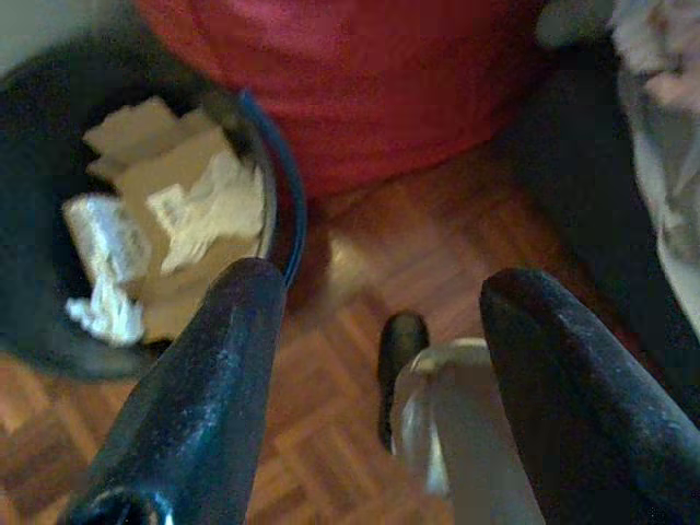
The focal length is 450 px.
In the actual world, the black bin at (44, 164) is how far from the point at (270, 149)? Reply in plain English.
My estimate is 0.241 m.
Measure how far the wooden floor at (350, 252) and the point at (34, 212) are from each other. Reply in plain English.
About 0.383 m.
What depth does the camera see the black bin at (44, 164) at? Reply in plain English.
0.452 m from the camera.
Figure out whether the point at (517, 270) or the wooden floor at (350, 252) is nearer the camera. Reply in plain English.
The point at (517, 270) is closest.
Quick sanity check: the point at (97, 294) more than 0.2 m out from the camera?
Yep.
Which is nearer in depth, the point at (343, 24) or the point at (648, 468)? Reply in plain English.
The point at (648, 468) is closer.
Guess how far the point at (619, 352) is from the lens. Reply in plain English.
The point at (619, 352) sits about 0.066 m away.
